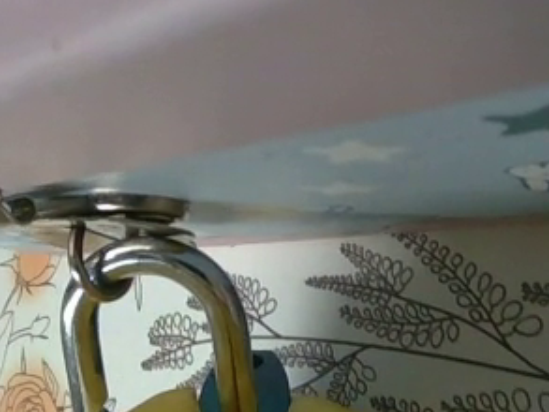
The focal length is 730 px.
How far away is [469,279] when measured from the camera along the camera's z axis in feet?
0.319

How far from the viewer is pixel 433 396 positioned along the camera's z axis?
0.322 feet

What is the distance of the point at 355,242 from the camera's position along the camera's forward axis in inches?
4.31

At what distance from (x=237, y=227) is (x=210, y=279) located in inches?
0.73

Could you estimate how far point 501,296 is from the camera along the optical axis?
9.4cm

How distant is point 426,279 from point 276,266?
0.027 metres

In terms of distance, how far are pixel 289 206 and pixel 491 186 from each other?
2.3 centimetres

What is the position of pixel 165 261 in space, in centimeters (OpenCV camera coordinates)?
(-1.3, 0.6, 8.4)

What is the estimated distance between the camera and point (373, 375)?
10.4 centimetres

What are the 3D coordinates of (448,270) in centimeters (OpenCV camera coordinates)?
(2.3, 0.8, 9.9)

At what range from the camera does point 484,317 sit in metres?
0.095

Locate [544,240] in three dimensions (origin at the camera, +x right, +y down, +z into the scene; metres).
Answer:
(0.033, 0.004, 0.091)

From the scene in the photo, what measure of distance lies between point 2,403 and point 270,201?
11.6 centimetres

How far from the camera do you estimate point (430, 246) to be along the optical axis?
101 millimetres

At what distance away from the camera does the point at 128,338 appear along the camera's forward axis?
0.462 feet

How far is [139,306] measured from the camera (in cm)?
14.0
